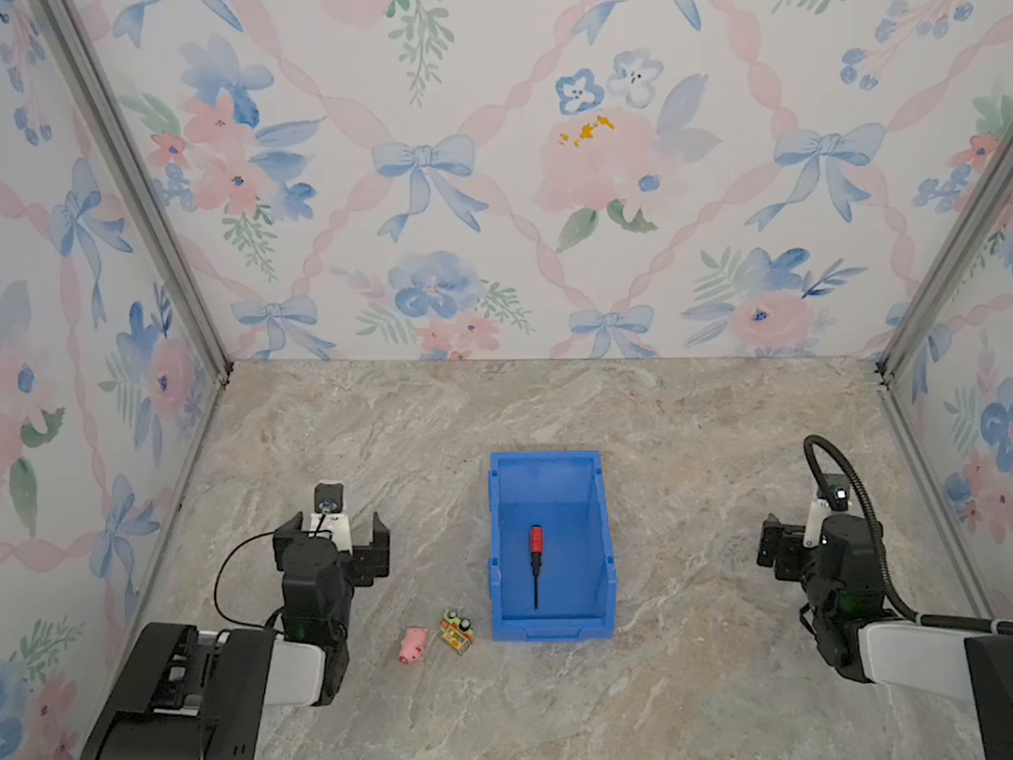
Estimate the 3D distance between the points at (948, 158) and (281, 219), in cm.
95.2
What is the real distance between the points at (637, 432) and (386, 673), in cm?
53.2
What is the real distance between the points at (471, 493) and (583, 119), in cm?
54.7
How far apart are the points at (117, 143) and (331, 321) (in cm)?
39.4
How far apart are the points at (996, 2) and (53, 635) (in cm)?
131.8
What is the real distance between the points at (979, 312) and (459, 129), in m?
0.801
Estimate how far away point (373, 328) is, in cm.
120.7
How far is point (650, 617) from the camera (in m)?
0.936
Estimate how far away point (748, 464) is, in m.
1.092
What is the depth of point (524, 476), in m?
1.103
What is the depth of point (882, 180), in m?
0.989
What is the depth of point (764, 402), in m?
1.179
